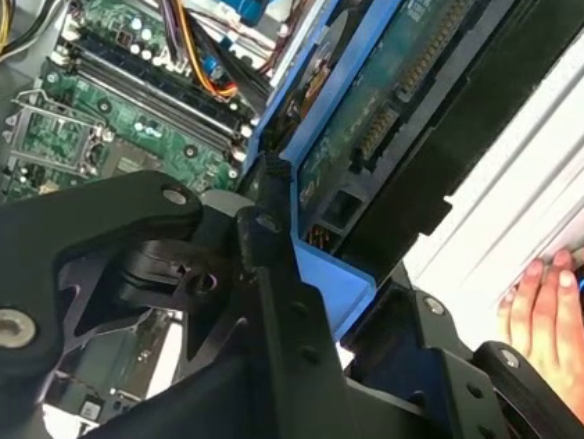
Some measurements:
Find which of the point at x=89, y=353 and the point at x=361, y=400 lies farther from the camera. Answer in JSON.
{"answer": "point at x=89, y=353"}
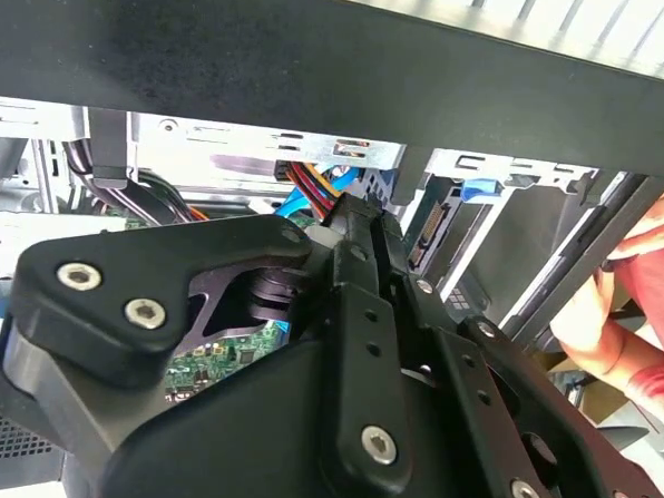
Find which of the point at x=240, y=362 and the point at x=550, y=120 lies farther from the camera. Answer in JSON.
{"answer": "point at x=240, y=362"}
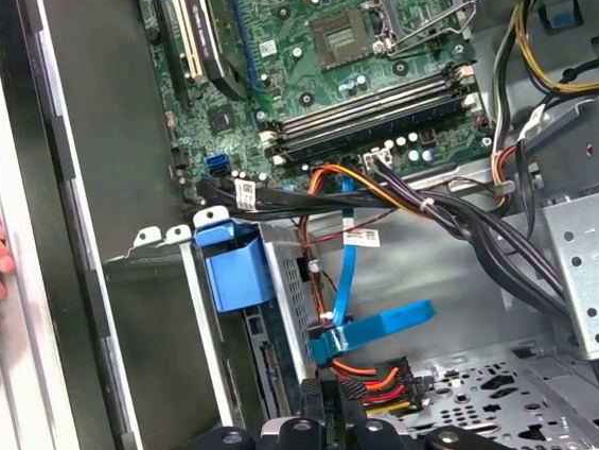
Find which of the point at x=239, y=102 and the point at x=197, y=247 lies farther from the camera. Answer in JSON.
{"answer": "point at x=239, y=102"}
